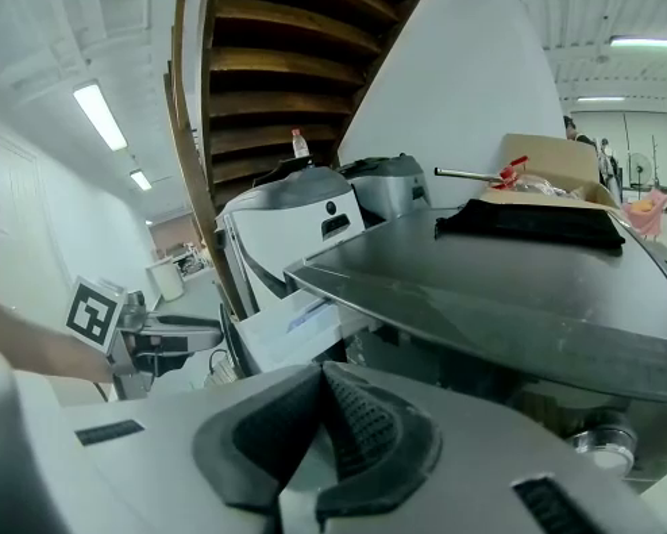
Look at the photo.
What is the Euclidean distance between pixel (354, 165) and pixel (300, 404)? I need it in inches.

50.3in

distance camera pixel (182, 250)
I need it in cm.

470.0cm

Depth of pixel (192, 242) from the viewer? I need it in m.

4.836m

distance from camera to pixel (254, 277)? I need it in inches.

31.3in

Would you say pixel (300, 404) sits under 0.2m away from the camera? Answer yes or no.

yes

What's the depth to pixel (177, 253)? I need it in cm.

461.3cm

